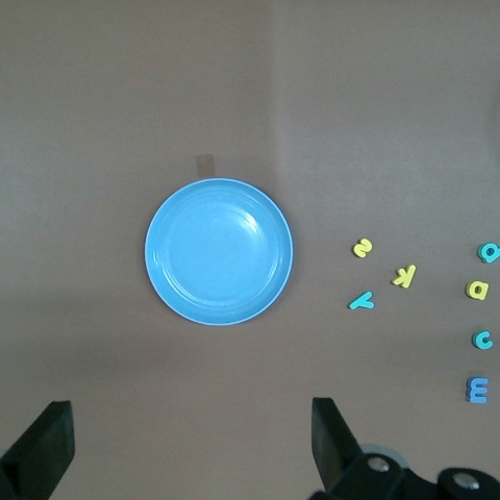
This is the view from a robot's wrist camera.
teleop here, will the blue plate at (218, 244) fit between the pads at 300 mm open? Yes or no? yes
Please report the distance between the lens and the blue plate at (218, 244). about 557 mm
